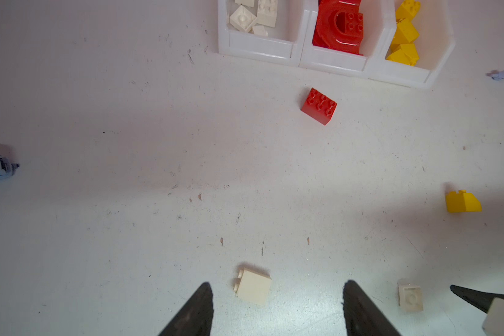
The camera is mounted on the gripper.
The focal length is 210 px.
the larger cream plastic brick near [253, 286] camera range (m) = 0.259
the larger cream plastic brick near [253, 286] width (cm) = 4.5
